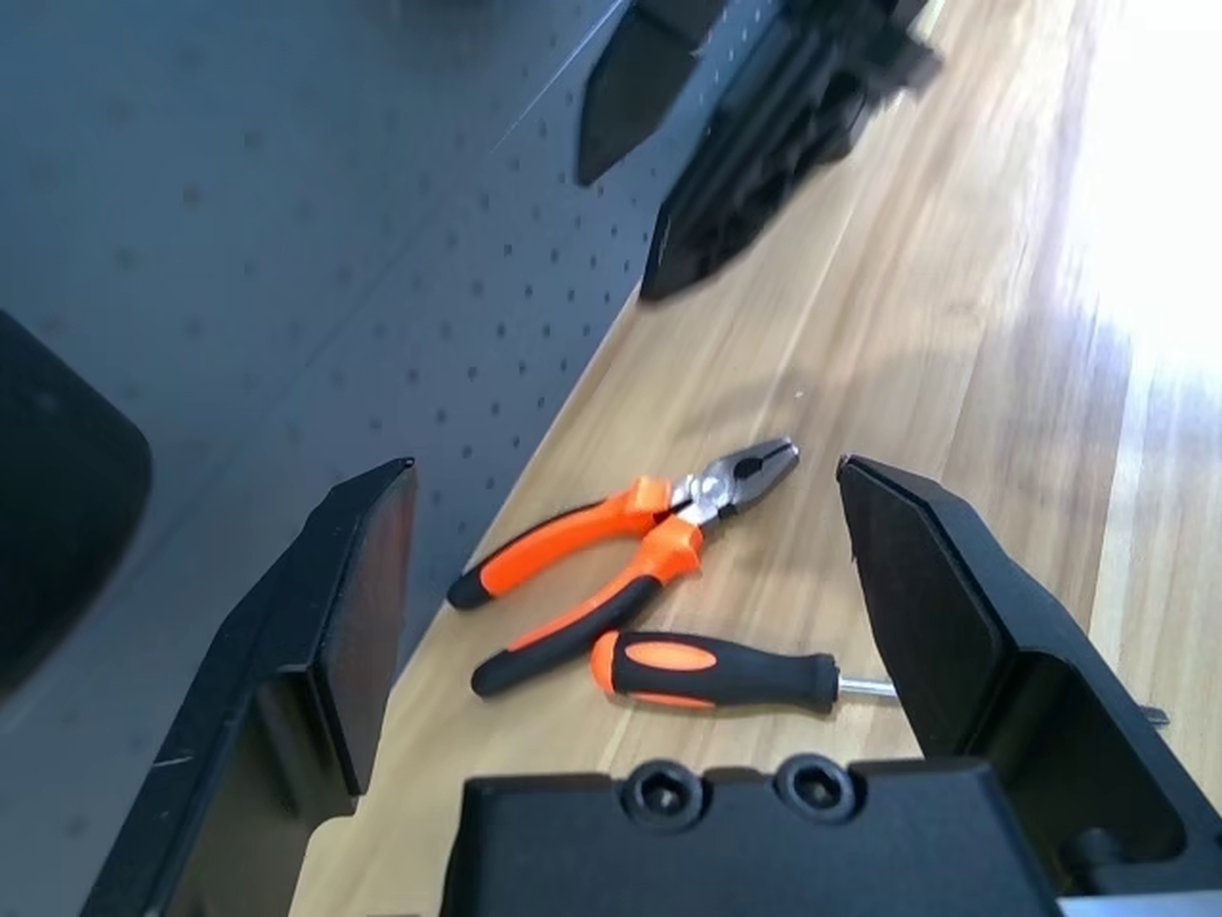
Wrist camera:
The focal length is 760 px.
Need the screwdriver handle at (x=680, y=669)'s length. Report lengths in centimeters. Answer: About 8.5 cm.
How wide must the gripper open to fit around the screwdriver handle at (x=680, y=669), in centimeters? Answer: About 2.2 cm.
